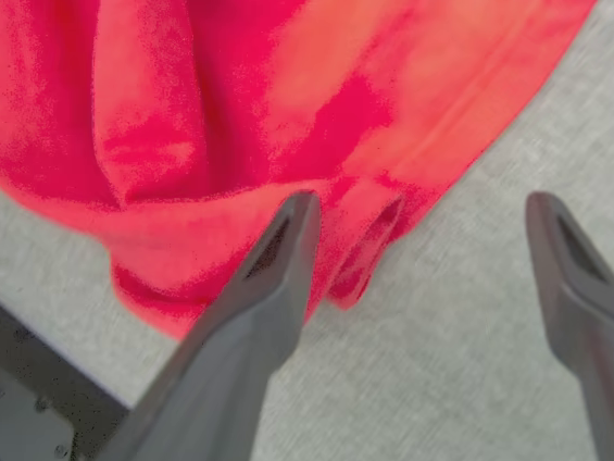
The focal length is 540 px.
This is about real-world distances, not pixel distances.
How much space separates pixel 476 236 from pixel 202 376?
10.4 centimetres

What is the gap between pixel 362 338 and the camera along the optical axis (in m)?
0.172

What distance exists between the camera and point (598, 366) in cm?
7.2

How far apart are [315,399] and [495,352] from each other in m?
0.059

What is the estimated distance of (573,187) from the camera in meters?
0.148

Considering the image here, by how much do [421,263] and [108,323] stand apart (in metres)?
0.106

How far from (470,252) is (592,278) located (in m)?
0.081

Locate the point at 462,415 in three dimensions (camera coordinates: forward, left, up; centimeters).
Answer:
(16.8, -4.9, -5.9)

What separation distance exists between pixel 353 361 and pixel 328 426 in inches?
0.90

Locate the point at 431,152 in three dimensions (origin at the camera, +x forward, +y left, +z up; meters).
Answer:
(0.154, -0.037, 0.023)

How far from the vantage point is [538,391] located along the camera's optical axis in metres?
0.160

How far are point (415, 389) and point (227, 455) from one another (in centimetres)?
10.7

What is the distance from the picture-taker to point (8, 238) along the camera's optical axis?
199 mm

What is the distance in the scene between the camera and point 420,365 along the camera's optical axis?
0.169 metres

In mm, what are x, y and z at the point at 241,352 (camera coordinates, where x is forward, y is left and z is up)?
(82, 9, -17)

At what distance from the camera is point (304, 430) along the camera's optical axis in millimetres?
180

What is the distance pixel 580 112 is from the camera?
5.62 inches

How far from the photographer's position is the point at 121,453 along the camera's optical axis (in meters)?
0.069
